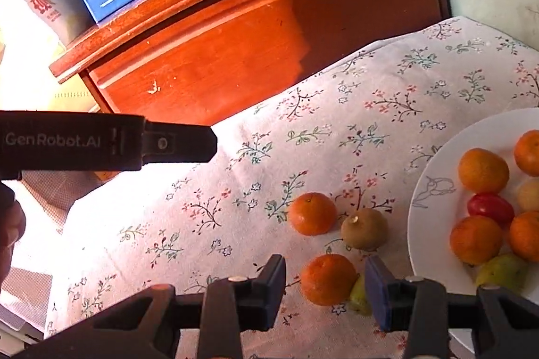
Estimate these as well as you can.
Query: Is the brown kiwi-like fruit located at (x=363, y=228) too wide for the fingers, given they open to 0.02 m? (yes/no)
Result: Yes
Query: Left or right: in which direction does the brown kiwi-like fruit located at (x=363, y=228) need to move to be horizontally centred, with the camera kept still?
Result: left
